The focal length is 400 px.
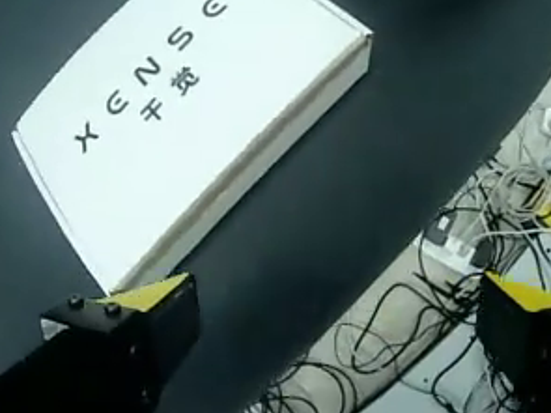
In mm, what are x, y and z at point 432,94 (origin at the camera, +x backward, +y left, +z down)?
(-218, -95, -67)

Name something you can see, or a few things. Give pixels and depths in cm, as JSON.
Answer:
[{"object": "white box", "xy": [189, 113], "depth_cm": 19.7}]

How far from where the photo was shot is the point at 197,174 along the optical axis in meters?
0.191

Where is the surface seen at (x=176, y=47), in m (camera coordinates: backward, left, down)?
(-0.205, 0.059, -0.087)

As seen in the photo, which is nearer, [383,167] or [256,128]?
[256,128]

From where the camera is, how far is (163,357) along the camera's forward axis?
0.096m

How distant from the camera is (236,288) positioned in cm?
22.4

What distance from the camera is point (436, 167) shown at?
0.213 meters

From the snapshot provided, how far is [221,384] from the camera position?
0.218m

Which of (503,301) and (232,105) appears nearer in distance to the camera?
(503,301)

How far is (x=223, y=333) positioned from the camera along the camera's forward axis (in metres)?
0.222

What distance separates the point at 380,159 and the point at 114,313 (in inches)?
6.88

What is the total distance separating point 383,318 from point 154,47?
82.3 cm

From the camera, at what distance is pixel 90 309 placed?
84mm

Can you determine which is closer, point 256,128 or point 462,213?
point 256,128

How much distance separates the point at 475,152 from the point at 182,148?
0.166 metres

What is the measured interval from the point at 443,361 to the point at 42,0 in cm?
95.6

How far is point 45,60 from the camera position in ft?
0.919
